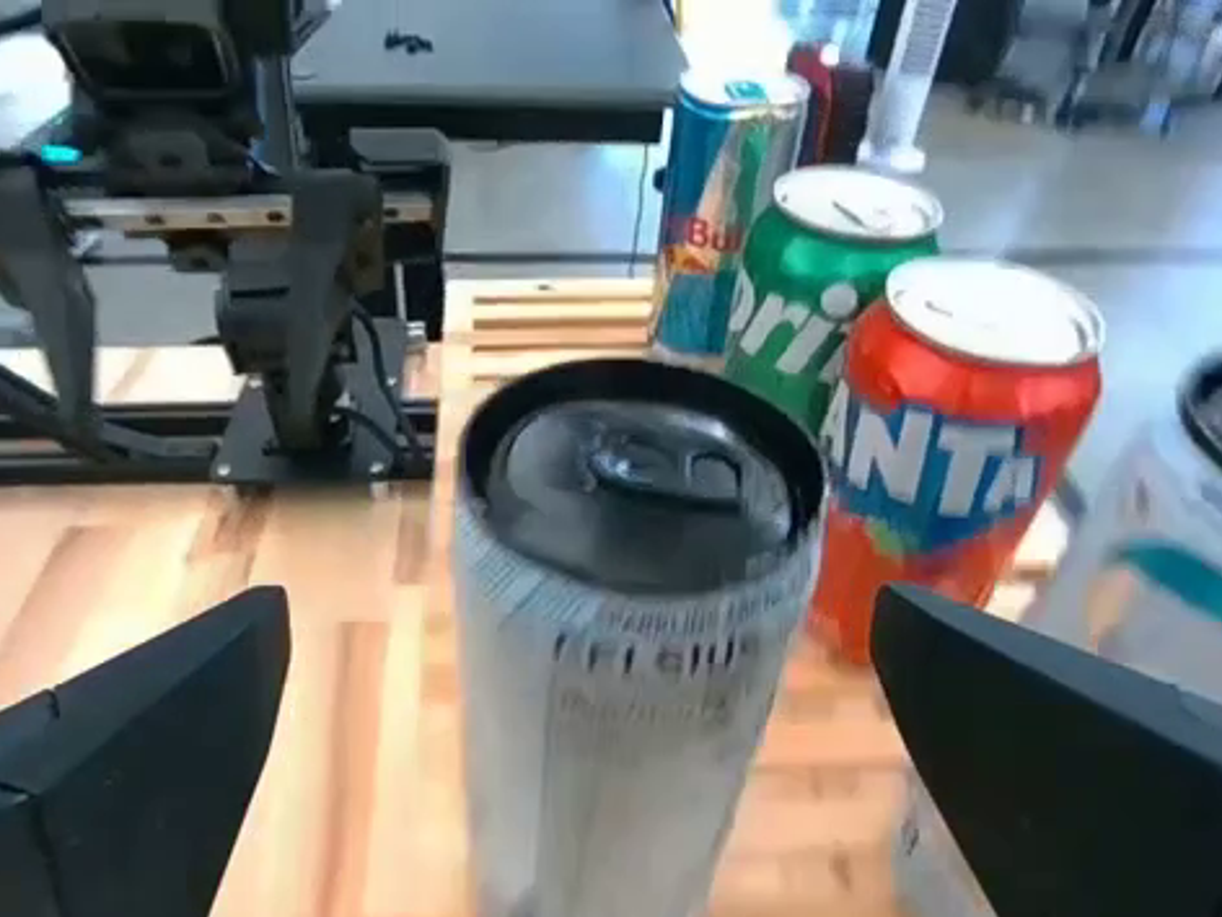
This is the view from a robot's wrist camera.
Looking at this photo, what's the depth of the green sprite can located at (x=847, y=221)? around 0.266 m
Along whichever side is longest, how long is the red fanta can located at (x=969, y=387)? around 0.130 m
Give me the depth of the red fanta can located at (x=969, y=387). around 0.209 m
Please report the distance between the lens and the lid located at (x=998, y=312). around 0.221 m
